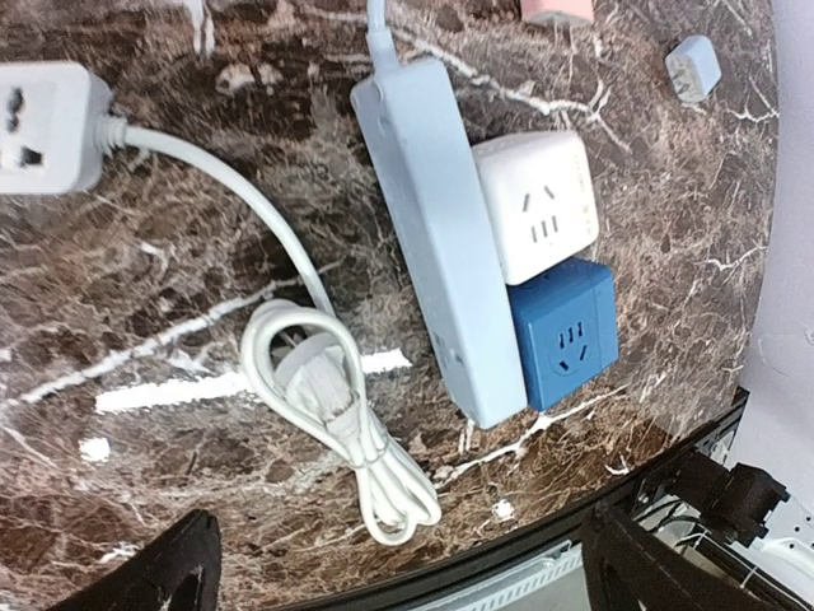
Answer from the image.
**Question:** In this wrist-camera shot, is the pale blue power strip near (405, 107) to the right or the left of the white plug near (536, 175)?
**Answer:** left

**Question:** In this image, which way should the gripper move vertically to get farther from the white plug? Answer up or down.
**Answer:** down

